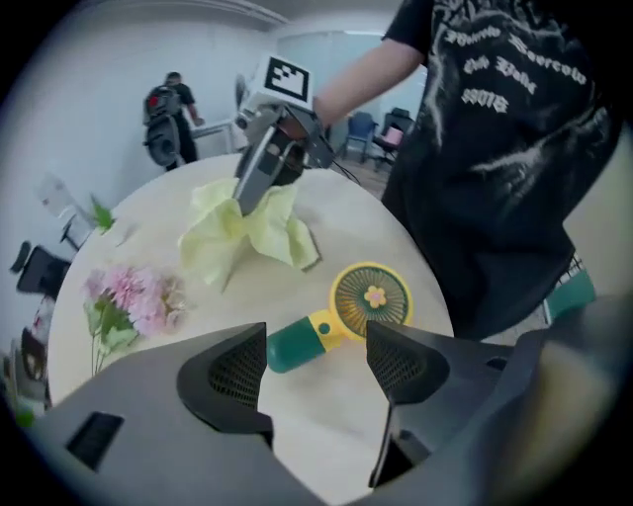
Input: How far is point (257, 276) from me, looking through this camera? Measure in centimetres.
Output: 18.3 centimetres.
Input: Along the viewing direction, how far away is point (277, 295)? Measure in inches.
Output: 6.7 inches.
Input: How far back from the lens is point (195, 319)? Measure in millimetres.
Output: 139 millimetres.
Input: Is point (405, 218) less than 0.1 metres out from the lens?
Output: Nope.
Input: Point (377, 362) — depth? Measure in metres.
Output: 0.071 metres.
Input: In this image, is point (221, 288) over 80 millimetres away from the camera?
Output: Yep.
